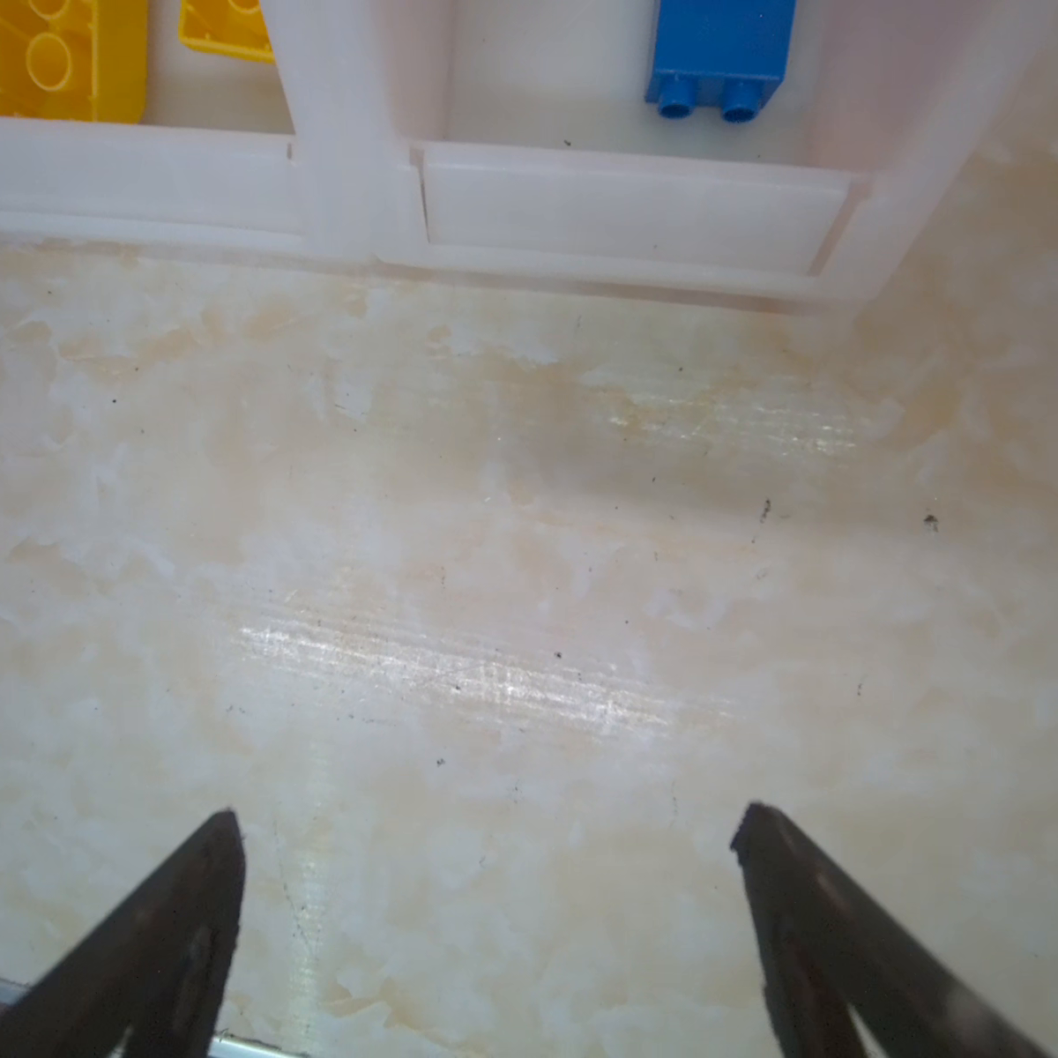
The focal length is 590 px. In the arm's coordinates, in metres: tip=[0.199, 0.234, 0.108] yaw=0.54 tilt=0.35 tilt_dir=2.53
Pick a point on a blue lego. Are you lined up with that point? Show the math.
Blue lego: at (721, 46)
Where the gripper would land: (528, 628)
Error right in the image: about 0.047 m
Error up in the image: about 0.146 m
Image right, in the arm's axes = (cos(yaw), sin(yaw)) = (cos(0.54), sin(0.54)) = (0.858, 0.514)
Image up, in the arm's axes = (-sin(yaw), cos(yaw)) = (-0.514, 0.858)
Move = error right * image right + error up * image up = 0.047 * (0.858, 0.514) + 0.146 * (-0.514, 0.858) = (-0.035, 0.149) m
Goal = tip + move = (0.199, 0.234) + (-0.035, 0.149) = (0.164, 0.383) m
Distance to move = sqrt((-0.035)^2 + 0.149^2) = 0.153 m
Lined up (within 0.02 m)? 0.153 >= 0.02, so no
